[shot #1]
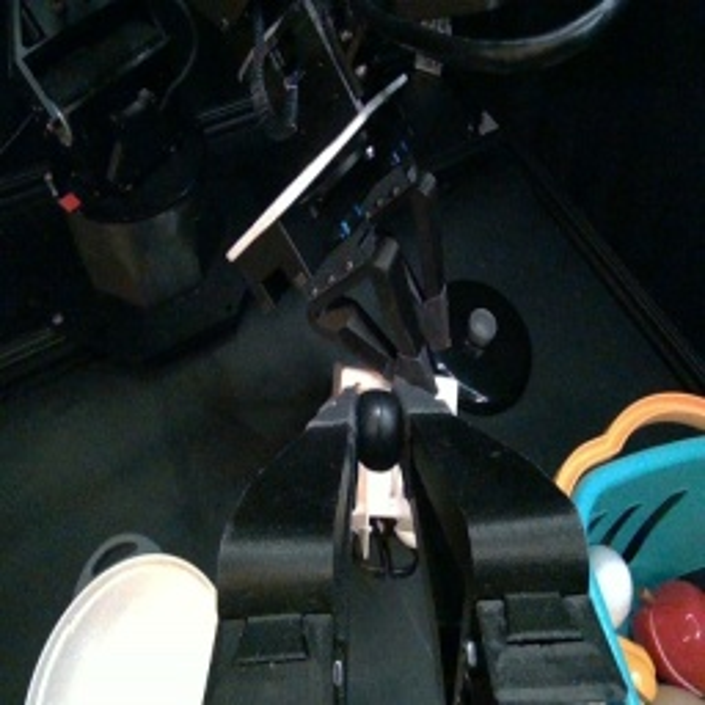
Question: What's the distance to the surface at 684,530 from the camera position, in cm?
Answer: About 31.4 centimeters.

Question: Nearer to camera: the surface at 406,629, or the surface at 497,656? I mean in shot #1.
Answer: The surface at 497,656.

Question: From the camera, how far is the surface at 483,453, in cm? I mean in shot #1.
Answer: About 9.2 centimeters.

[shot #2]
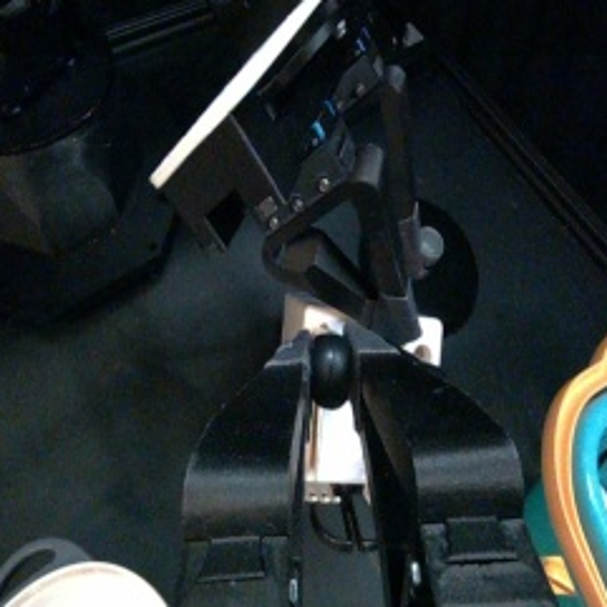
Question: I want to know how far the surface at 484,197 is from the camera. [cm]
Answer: About 42.3 centimeters.

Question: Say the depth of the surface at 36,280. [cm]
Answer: About 33.4 centimeters.

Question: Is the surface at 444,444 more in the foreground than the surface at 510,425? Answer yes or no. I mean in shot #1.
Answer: Yes.

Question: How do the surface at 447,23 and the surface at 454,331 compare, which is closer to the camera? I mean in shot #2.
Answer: The surface at 454,331.

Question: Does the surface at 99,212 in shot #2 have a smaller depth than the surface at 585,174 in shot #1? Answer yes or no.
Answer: Yes.

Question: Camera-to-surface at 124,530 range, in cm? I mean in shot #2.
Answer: About 27.2 centimeters.

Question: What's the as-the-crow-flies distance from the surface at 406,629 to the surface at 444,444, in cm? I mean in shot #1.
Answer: About 26.5 centimeters.

